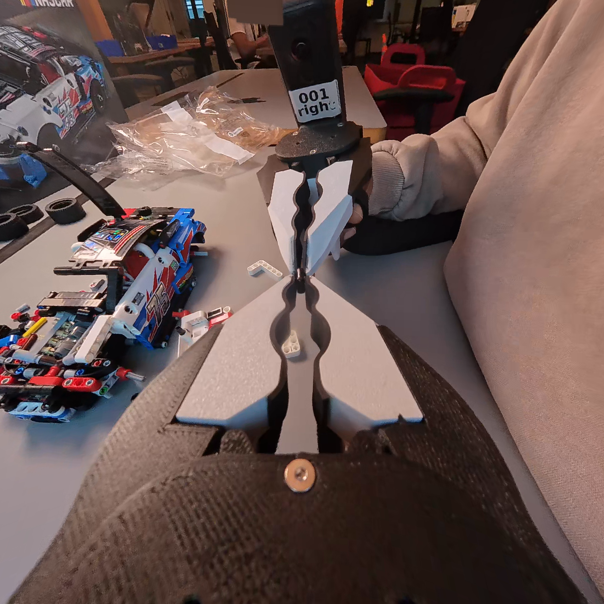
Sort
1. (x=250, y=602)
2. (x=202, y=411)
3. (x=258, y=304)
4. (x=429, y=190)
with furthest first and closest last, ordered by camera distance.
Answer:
(x=429, y=190) > (x=258, y=304) > (x=202, y=411) > (x=250, y=602)

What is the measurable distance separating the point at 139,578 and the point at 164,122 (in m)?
0.67

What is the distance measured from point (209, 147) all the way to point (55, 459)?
1.727ft

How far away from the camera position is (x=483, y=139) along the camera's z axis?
11.85 inches

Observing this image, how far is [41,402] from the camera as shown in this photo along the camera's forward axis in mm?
182

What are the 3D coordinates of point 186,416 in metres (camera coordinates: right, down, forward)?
(-0.029, 0.029, 0.064)

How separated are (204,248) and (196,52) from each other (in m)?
4.14

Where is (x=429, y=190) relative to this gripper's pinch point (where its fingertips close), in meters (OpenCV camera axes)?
(0.152, -0.119, 0.150)

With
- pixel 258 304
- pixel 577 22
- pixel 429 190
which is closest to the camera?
pixel 258 304

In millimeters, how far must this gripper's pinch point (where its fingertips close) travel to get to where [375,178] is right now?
196

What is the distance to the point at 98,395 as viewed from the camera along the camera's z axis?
0.671ft

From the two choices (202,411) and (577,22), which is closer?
(202,411)

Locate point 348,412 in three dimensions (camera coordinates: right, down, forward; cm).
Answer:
(1.2, 2.9, 6.7)

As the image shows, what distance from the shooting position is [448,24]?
3.45m

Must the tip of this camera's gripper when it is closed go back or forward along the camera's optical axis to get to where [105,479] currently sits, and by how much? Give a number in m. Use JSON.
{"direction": "back", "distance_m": 0.100}

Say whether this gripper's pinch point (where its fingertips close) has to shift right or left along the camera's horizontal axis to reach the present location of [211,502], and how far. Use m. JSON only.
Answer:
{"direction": "left", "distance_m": 0.017}

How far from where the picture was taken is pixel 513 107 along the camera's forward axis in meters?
0.26

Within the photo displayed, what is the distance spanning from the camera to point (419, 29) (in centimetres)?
359.1

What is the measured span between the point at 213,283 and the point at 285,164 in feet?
0.50

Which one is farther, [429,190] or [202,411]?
[429,190]

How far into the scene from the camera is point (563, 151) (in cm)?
15.9

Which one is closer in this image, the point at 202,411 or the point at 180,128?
the point at 202,411

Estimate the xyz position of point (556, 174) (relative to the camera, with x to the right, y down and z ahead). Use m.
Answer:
(0.162, -0.081, 0.161)

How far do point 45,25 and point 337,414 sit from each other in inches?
28.69

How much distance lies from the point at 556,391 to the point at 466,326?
8.4cm

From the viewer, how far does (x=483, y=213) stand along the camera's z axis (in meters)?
0.22

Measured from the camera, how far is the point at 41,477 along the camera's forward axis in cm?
16.8
